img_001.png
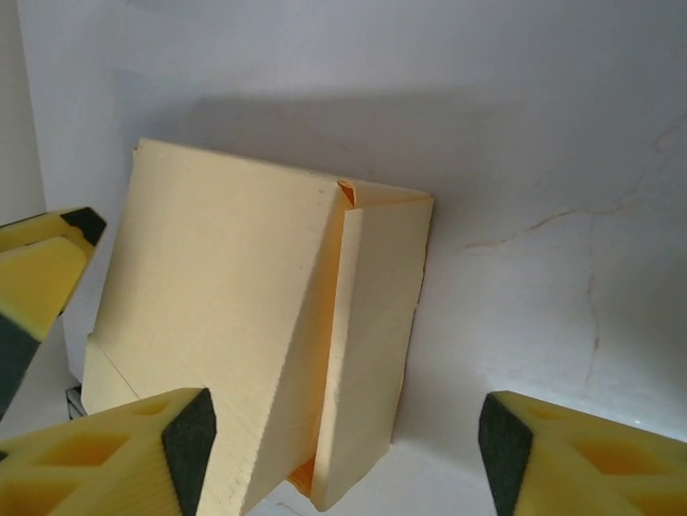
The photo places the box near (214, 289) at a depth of 5.6 inches.
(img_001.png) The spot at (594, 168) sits 4.1 inches from the camera.
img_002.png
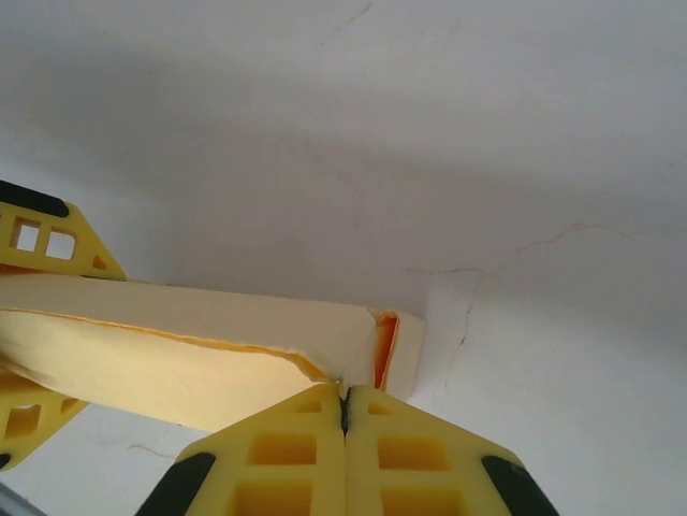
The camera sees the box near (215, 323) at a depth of 4.4 inches.
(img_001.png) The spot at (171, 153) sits 7.0 inches from the camera.
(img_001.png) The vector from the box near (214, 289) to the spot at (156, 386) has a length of 2.1 inches.
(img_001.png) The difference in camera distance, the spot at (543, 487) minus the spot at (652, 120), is -1.1 inches.
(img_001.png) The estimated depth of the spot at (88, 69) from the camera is 14.5 inches.
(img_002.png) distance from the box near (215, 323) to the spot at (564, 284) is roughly 6.4 inches
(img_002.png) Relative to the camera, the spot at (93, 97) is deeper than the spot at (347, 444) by 8.5 inches.
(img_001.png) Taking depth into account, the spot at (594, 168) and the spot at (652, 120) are 0.6 inches apart.
